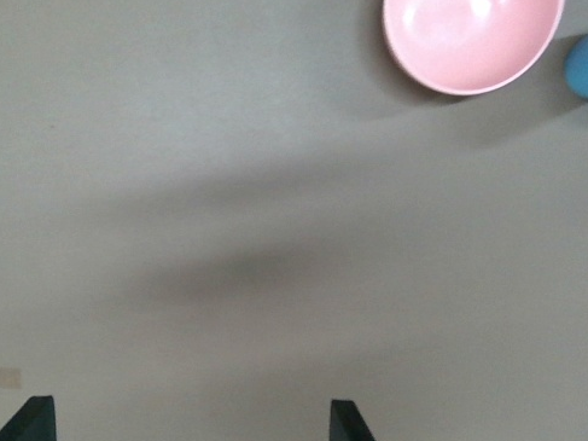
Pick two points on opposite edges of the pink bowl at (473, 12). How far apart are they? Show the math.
True size ~ 13.4 cm
Edges: (382, 21), (559, 21)
Apparent size = 559 - 382 = 177 px
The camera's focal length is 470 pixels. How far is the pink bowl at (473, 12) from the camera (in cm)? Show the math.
Distance = focal length * true size / apparent size = 470 * 13.4 / 177 = 35.6 cm
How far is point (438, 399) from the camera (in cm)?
48.0
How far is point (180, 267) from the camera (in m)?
0.453
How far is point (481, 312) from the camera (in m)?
0.460
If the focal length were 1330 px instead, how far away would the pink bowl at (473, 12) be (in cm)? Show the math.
Distance = focal length * true size / apparent size = 1330 * 13.4 / 177 = 100.7 cm
